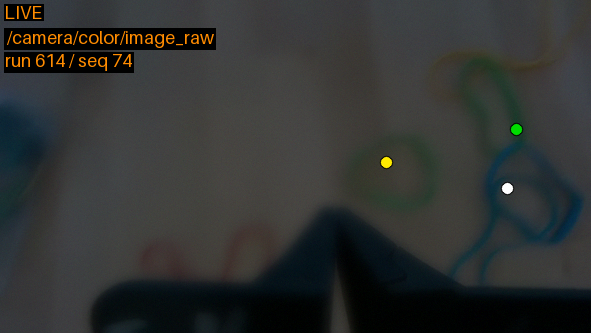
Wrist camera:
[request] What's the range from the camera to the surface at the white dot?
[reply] 200 millimeters
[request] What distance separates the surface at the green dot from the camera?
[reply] 206 millimeters
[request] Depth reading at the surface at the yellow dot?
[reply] 217 millimeters
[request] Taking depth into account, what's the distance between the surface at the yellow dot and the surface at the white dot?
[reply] 81 millimeters
